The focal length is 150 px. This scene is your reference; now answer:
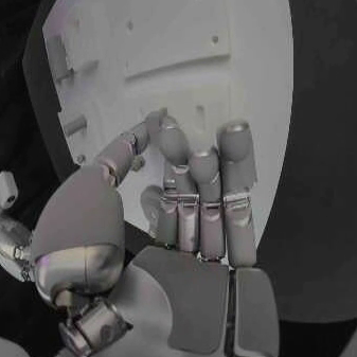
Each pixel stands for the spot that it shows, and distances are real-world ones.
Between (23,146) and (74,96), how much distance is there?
0.89 m

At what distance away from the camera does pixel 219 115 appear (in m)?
0.11

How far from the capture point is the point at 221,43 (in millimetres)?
86

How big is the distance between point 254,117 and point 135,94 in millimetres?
115

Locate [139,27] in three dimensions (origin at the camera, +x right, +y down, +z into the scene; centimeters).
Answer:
(-3.1, -10.8, 9.7)

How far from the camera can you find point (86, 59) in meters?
0.12

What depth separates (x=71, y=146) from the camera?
0.24 metres

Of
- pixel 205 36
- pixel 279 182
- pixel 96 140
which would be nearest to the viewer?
pixel 205 36

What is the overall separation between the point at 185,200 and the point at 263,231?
0.408 ft

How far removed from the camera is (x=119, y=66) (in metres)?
0.13

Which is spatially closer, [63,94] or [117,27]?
[117,27]

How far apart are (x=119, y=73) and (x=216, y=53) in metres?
0.11

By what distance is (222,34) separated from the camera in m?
0.08

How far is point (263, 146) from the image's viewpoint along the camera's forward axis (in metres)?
0.12

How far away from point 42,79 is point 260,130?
0.44 m

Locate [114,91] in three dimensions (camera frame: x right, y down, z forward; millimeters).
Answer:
(-75, -83, 147)

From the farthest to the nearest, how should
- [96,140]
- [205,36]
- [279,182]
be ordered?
[96,140] → [279,182] → [205,36]

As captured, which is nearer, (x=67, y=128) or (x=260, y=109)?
(x=260, y=109)

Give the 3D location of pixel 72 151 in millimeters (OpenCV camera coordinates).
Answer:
(-217, -44, 243)

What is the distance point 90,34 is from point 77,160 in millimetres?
175

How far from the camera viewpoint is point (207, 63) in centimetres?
10.2

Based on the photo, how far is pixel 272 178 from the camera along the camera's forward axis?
0.12 metres

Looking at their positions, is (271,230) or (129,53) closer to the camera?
(129,53)
